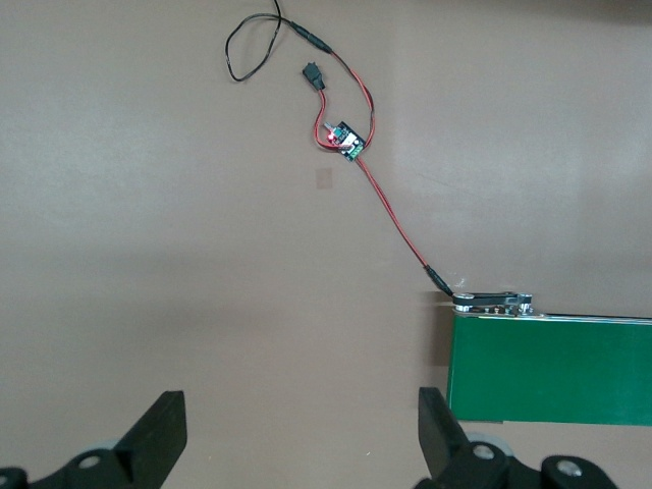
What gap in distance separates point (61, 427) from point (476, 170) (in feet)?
2.464

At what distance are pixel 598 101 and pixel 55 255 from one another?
2.739 feet

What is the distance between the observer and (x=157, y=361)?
0.606 meters

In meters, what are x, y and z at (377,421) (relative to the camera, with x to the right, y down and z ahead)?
(0.077, 0.274, 0.625)

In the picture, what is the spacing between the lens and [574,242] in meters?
0.598

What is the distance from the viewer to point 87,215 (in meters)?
0.579

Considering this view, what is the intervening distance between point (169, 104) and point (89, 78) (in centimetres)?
11.8

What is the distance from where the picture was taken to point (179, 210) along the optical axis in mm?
581

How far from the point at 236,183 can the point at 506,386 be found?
1.578 ft

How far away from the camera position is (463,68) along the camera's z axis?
56.5 centimetres

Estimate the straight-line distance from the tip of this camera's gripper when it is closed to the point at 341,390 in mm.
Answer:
482

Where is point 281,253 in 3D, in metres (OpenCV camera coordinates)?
(-0.071, 0.006, 0.592)

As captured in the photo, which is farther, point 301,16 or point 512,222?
point 512,222

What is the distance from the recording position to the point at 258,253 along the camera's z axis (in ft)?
1.939

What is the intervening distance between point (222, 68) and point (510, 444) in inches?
28.77

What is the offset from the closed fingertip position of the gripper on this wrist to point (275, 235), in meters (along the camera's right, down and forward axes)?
(-0.069, -0.082, 0.424)

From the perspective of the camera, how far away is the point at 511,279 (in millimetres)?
603

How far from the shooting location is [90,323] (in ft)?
1.958

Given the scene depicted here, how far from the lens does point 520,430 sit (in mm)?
632

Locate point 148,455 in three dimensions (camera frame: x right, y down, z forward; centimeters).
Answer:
(-5.5, 6.3, 11.9)

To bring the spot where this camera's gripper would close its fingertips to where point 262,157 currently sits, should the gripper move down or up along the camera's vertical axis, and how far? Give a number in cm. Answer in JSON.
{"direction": "up", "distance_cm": 19.6}

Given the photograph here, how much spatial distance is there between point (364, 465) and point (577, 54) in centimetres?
70.2

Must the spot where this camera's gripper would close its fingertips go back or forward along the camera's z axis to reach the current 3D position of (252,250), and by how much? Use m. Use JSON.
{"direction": "forward", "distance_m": 0.426}
